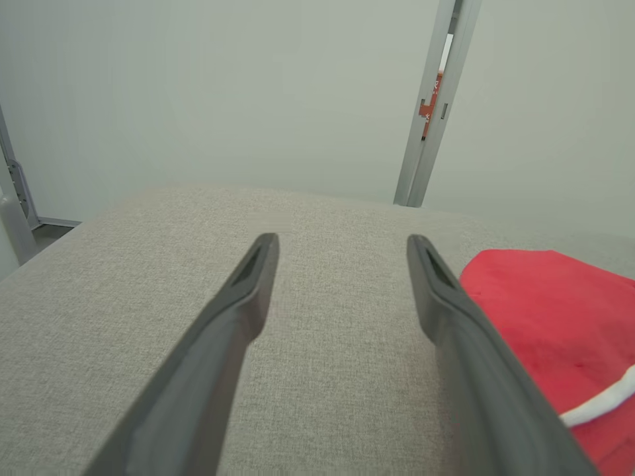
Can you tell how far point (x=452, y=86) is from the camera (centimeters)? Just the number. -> 67.3
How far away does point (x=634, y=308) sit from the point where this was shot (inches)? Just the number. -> 8.3
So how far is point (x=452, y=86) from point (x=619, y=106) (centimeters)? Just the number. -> 39.3
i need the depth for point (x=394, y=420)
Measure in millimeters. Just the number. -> 209
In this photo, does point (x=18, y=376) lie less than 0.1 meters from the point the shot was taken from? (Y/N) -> N
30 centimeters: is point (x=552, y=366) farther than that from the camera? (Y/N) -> N
